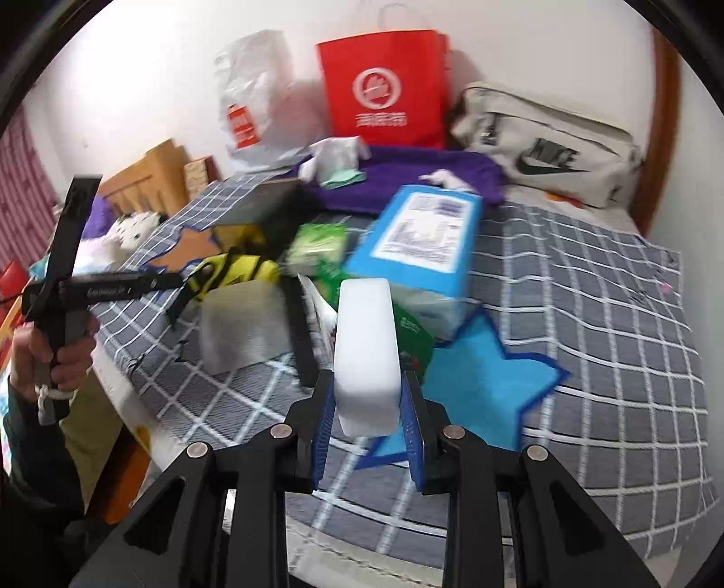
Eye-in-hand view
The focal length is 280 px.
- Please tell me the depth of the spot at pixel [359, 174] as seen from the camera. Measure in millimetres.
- 428 mm
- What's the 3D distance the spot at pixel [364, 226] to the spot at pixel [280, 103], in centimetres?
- 34.5 cm
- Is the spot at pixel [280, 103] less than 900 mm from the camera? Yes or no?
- yes
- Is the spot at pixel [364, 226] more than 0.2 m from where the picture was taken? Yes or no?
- yes
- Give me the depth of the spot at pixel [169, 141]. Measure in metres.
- 0.695 m
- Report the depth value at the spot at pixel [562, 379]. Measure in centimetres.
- 17.5 cm
